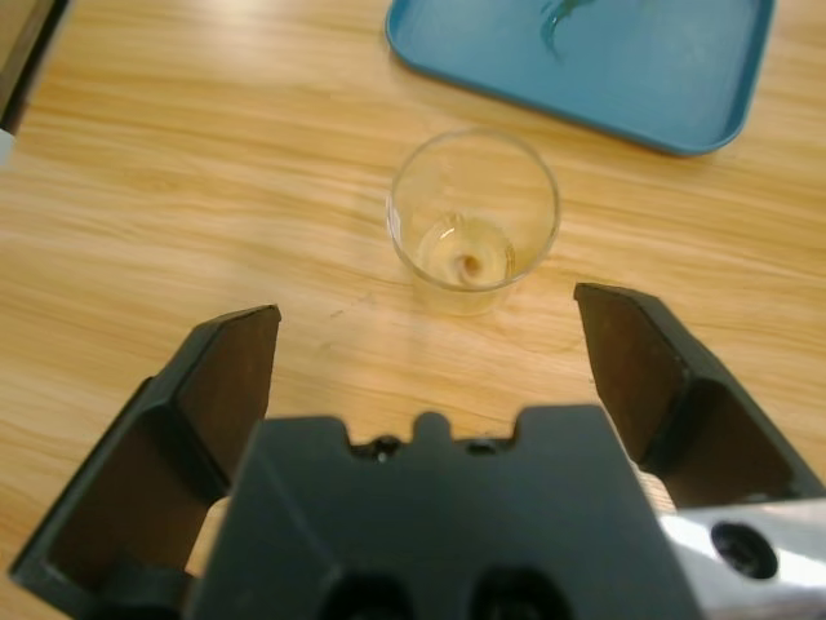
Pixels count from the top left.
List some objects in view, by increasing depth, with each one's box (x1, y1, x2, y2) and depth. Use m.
1. blue tray: [386, 0, 774, 155]; 0.245 m
2. clear glass cup: [387, 129, 560, 315]; 0.245 m

